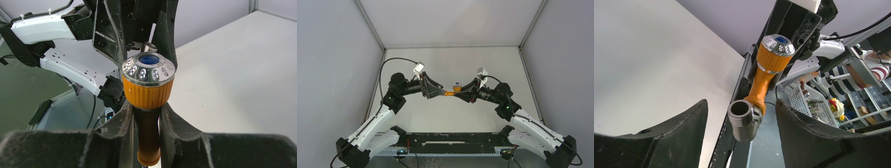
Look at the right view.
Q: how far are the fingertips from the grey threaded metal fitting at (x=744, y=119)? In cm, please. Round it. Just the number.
3
